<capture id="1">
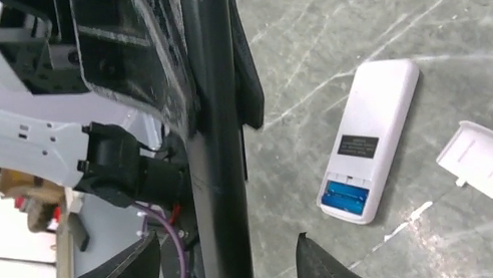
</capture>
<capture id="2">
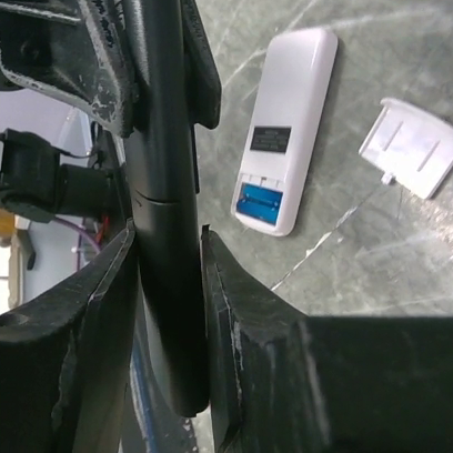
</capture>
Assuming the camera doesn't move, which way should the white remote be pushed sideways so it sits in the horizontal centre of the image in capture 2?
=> left
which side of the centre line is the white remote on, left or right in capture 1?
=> right
